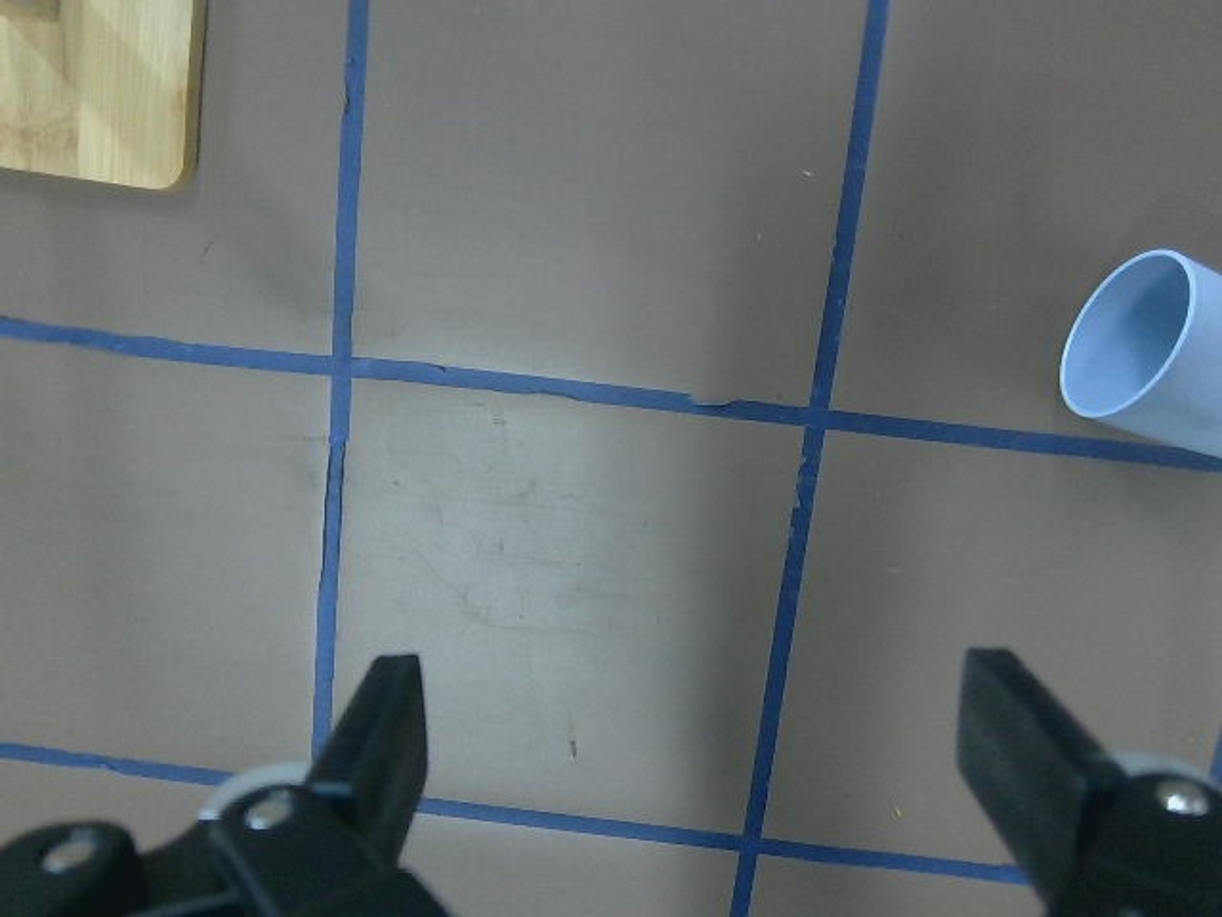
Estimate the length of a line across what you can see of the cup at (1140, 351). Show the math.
Actual size ~ 7.8 cm
Edge pixels: (1140, 255), (1140, 434)
Apparent size = 434 - 255 = 179 px
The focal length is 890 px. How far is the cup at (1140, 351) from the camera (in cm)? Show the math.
Depth = focal length * actual size / apparent size = 890 * 7.8 / 179 = 38.8 cm
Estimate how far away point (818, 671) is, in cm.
45.8
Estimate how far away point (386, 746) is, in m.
0.116
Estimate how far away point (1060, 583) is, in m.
0.448
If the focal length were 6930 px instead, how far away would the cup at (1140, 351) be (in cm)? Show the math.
Depth = focal length * actual size / apparent size = 6930 * 7.8 / 179 = 302.0 cm
